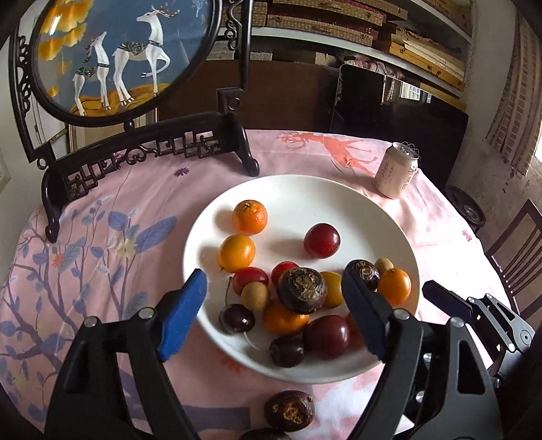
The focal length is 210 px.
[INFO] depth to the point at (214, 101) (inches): 34
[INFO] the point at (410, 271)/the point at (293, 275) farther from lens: point at (410, 271)
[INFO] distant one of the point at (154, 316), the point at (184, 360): point at (184, 360)
